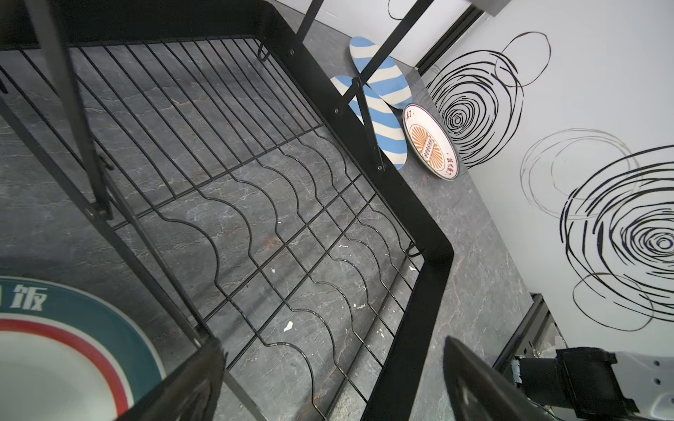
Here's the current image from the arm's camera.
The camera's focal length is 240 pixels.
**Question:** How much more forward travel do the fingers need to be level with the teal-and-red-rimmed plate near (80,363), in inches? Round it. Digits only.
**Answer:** 1

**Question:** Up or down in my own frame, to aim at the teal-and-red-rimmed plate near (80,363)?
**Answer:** down

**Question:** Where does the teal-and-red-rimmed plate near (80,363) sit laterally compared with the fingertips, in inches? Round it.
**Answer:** 6 left

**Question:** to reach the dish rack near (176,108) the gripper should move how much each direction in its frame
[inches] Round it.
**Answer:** 6 left, 3 up and 8 forward

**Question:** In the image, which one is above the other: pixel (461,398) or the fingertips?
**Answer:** the fingertips

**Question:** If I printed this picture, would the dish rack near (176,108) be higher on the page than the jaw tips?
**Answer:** yes

